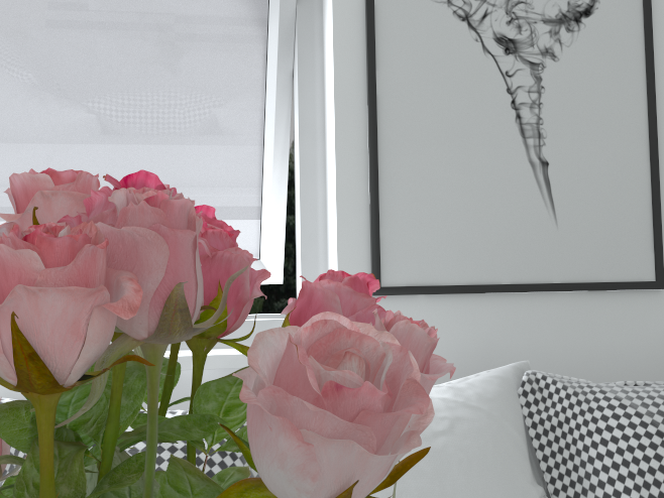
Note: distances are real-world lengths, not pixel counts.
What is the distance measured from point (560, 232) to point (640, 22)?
0.57 metres

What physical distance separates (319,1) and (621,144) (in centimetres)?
82

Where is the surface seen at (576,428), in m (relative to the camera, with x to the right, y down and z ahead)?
(0.45, 0.33, 1.65)

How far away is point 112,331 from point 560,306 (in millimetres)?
1894

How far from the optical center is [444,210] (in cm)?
207

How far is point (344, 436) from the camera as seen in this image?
0.83ft

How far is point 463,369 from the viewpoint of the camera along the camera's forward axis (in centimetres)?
206

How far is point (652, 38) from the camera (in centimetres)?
217

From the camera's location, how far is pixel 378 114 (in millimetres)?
2052

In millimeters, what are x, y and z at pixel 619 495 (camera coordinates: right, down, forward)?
(495, 425, 1542)

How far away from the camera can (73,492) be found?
372 millimetres

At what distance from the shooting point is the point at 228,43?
2.23 meters

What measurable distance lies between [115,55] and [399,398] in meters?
2.08

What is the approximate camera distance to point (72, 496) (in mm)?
371

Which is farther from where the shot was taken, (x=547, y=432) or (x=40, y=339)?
(x=547, y=432)

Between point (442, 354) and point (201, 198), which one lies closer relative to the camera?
point (442, 354)

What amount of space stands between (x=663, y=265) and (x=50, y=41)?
157 centimetres

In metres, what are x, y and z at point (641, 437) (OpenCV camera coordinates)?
(0.55, 0.34, 1.59)

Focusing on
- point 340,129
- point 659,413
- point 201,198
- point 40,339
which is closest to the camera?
point 40,339

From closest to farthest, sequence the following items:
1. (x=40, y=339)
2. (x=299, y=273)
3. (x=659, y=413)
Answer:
(x=40, y=339), (x=659, y=413), (x=299, y=273)

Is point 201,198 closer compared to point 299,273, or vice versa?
point 299,273

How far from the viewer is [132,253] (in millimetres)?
345

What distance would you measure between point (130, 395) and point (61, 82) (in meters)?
1.94
